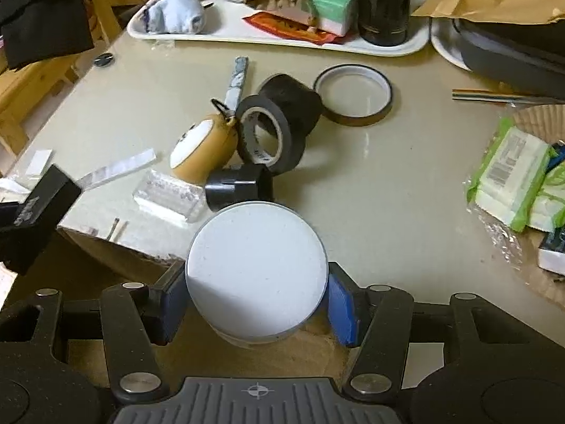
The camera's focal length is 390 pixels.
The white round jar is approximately 4.8 centimeters in width.
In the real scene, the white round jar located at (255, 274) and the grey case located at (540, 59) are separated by 35.8 centimeters, point to point.
